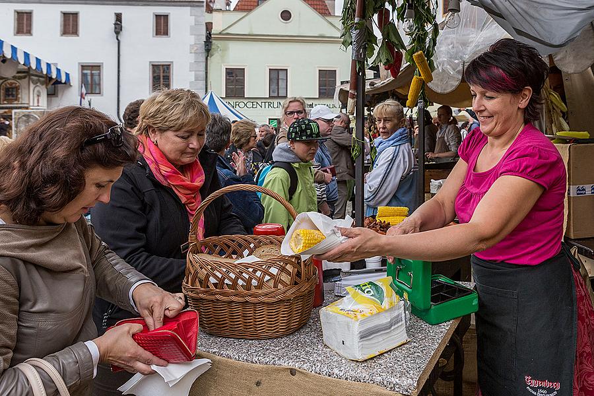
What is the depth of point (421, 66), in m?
2.752
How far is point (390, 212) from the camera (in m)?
3.037
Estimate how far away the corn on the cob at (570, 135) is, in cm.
366.2
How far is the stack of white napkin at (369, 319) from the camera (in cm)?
153.0
